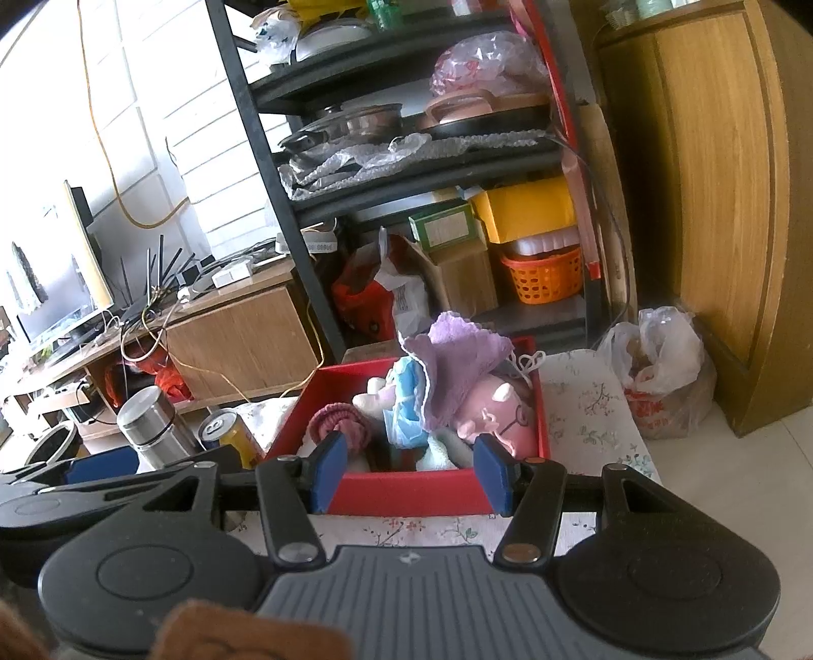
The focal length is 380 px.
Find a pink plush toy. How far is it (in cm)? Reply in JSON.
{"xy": [492, 406], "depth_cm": 31.7}
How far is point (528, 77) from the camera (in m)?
0.53
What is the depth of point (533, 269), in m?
0.78
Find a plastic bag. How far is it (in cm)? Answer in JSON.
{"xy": [664, 372], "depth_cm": 48.6}
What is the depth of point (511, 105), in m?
0.52
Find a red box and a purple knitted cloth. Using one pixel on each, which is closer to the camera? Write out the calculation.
Red box: at (447, 491), depth ≈ 31.0 cm
Purple knitted cloth: at (456, 351), depth ≈ 34.6 cm
Comparison: 31.0 < 34.6
Closer to the camera: red box
